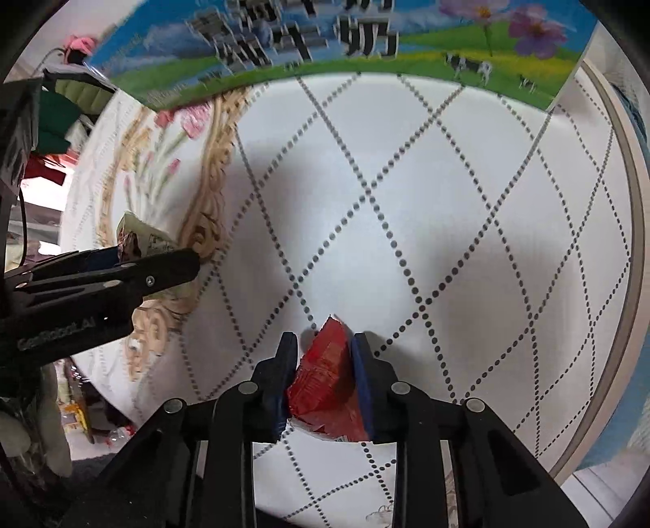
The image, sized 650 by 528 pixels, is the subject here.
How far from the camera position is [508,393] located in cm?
9.0

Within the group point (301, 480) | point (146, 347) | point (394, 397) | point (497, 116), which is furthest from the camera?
point (146, 347)

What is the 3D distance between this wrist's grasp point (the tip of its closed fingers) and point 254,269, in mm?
56

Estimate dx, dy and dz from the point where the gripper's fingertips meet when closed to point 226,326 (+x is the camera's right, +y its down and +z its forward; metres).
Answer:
(-0.059, -0.007, 0.010)

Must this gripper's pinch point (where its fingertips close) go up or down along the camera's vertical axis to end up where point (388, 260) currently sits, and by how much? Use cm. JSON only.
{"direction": "up", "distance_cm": 4.4}

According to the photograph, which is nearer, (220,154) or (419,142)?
(419,142)

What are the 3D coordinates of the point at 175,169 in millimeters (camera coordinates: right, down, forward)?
(-116, -84, 157)

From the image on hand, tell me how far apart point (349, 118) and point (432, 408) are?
0.136 m

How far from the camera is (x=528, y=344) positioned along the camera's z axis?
0.088 metres

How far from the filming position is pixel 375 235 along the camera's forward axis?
111 mm

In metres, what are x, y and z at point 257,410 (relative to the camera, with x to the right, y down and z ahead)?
(-0.022, 0.043, 0.071)

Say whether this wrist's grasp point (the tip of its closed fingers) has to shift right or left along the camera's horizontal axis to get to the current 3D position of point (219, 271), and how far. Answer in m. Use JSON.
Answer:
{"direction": "left", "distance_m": 0.064}

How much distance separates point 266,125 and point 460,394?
18.3 centimetres

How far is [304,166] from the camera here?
0.122 m

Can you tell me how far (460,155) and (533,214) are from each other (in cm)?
4.8

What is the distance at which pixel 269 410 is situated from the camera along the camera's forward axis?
0.071 metres

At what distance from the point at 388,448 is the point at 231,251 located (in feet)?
0.463

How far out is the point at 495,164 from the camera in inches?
3.71

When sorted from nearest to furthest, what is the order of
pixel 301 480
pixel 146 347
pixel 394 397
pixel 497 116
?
pixel 394 397
pixel 497 116
pixel 301 480
pixel 146 347

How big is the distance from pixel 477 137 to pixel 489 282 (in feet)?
0.244

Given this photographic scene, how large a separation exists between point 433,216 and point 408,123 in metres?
0.052

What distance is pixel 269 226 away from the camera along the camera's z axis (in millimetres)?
129

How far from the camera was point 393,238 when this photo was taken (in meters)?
0.108

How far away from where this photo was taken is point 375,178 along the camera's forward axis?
0.110 m

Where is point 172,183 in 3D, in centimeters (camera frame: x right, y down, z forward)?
(-11.6, -7.1, 15.6)

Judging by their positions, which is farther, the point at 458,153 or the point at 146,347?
the point at 146,347

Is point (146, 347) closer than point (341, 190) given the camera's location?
No
